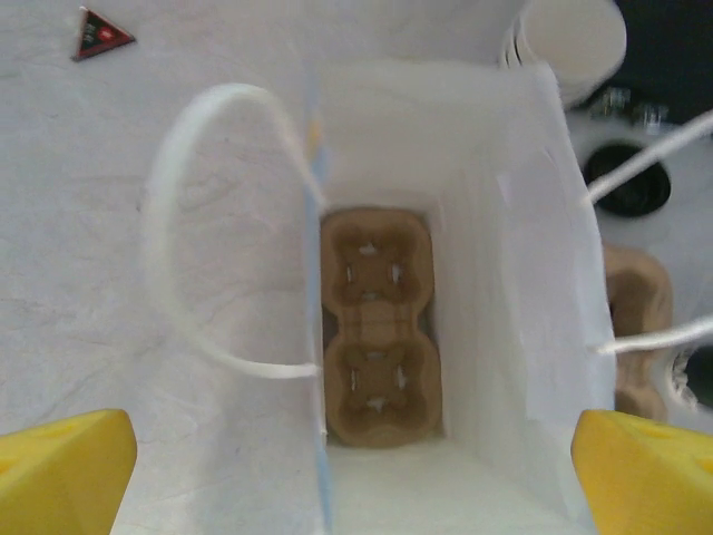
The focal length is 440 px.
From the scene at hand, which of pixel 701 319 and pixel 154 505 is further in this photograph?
pixel 701 319

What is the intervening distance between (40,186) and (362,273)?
0.342 metres

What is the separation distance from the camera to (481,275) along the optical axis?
29.4cm

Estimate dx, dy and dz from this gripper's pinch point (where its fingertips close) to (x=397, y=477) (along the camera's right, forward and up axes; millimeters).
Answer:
(30, 195, -103)

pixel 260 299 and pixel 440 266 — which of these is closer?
pixel 440 266

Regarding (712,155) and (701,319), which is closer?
(701,319)

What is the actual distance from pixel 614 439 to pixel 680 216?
51.8 centimetres

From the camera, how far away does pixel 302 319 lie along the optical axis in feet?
1.431

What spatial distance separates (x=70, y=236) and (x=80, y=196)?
0.141 feet

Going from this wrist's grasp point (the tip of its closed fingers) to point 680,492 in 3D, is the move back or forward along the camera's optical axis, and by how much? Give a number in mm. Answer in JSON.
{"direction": "back", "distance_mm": 28}

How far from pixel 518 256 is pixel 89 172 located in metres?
0.431

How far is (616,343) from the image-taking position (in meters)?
0.173

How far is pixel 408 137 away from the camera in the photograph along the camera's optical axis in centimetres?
26.7

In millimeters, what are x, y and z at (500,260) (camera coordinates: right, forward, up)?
(88, 255, 5)

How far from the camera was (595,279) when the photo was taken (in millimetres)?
188

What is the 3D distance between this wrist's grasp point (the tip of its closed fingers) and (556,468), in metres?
0.161

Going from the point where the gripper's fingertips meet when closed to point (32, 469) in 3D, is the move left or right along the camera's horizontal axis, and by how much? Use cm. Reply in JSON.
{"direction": "left", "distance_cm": 4.9}

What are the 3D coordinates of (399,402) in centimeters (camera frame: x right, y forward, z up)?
(4.7, 41.8, -12.8)

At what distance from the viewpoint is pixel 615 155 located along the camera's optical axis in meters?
0.471

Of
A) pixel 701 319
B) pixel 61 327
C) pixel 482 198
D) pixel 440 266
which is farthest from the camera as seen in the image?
pixel 701 319

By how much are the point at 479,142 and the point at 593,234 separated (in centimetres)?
10.5

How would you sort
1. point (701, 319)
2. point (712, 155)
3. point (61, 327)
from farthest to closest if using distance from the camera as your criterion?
point (712, 155)
point (701, 319)
point (61, 327)

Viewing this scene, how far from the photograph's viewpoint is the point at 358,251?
1.462 feet

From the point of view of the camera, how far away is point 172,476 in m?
0.403

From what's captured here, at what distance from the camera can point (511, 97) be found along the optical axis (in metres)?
0.219

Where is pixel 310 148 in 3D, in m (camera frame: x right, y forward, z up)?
(-0.019, 0.207, 0.057)

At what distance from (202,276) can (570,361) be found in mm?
348
